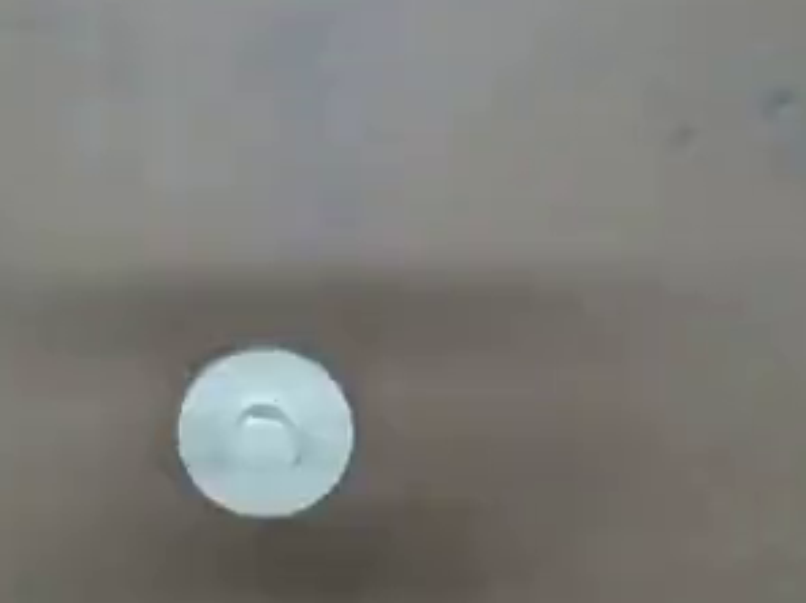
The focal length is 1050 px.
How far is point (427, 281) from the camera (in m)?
0.356
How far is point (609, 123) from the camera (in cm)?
34.6
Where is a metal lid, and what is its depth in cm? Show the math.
Location: (267, 435)
Endpoints: (177, 433), (356, 433)
Apparent size = 356 − 177 = 179 px
Physical size ≈ 6.1 cm
Depth = focal length × physical size / apparent size = 1050 × 6.1 / 179 = 35.8 cm
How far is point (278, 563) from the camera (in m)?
0.378
